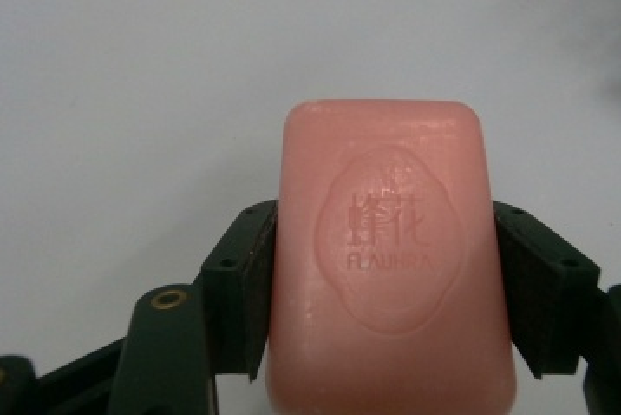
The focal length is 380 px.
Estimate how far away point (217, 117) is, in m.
0.178
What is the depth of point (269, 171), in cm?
16.8
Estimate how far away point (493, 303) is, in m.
0.080
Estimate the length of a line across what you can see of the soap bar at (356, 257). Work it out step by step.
Physical span ~ 4.9 cm
Edges: (276, 257), (496, 257)
Apparent span = 496 - 276 = 220 px
